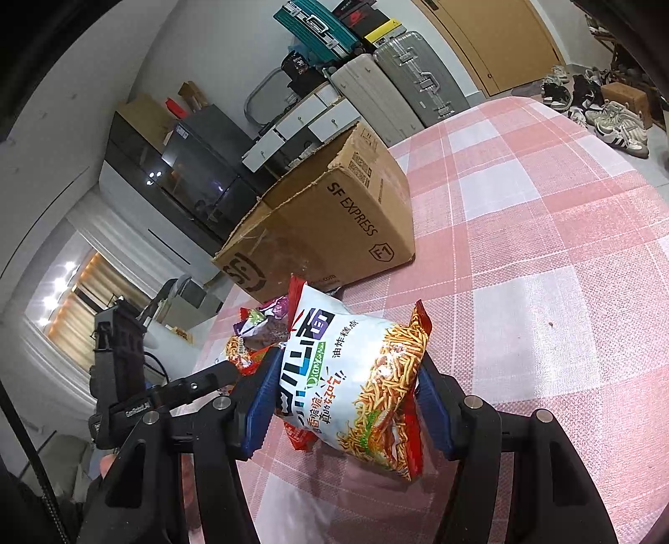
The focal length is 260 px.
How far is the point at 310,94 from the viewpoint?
167.9 centimetres

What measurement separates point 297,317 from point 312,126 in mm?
2306

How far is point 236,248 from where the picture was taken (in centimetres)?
26.9

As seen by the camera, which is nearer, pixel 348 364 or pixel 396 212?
pixel 348 364

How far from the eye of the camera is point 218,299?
2202 millimetres

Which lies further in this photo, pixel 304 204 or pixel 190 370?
pixel 190 370

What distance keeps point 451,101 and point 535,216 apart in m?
2.046

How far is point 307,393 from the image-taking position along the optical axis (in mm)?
97

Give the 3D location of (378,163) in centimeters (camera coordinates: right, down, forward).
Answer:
(3.6, -13.6, 25.6)

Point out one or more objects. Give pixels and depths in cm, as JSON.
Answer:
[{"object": "box", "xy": [330, 226], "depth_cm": 22.1}]

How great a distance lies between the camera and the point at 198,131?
70.77 inches

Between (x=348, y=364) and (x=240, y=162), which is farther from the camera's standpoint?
(x=240, y=162)

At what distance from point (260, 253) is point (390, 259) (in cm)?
13.8

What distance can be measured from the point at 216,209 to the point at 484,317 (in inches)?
118.96

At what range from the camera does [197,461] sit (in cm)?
4.6

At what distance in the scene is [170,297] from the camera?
182.0 cm

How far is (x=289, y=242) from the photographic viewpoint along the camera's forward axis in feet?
0.803

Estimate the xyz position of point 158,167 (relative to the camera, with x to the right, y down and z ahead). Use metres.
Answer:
(-2.256, -1.461, 2.214)
